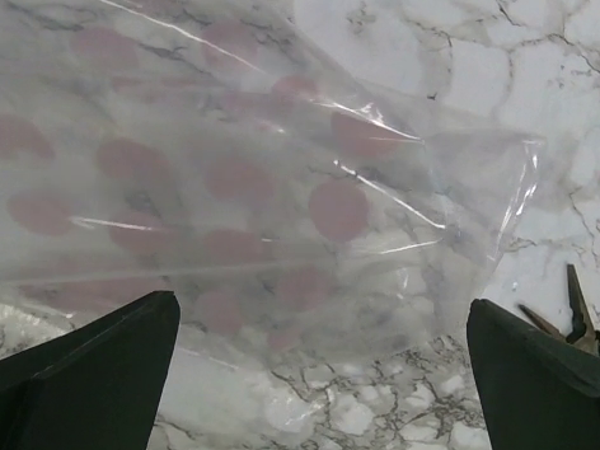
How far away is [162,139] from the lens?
9.81 inches

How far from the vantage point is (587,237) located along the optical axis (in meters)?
0.322

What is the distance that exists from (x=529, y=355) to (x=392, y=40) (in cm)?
21.5

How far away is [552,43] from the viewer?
0.961 ft

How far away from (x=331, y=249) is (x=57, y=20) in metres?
0.169

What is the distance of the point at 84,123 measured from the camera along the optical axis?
0.788 feet

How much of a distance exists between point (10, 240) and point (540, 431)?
23.7cm

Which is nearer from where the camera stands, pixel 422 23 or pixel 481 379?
pixel 481 379

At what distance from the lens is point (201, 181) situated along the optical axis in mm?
257

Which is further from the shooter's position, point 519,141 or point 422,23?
point 519,141

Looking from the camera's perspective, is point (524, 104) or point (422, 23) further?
point (524, 104)

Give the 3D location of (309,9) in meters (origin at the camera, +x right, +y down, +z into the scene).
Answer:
(0.005, -0.109, 0.256)

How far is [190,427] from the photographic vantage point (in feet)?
0.902

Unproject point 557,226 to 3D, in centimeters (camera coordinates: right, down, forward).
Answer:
(16.9, 0.1, 31.4)

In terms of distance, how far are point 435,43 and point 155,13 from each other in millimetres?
146

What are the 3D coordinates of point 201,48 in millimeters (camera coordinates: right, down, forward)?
(-47, -84, 247)

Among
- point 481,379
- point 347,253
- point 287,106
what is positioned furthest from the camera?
point 347,253

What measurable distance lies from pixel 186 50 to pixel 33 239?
11.5 cm

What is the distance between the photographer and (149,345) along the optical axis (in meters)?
0.130

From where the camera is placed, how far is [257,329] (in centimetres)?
27.6

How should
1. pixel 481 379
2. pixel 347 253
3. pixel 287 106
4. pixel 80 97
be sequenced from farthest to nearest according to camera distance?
pixel 347 253
pixel 287 106
pixel 80 97
pixel 481 379

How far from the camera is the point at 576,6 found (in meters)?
0.293

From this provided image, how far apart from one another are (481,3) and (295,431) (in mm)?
270
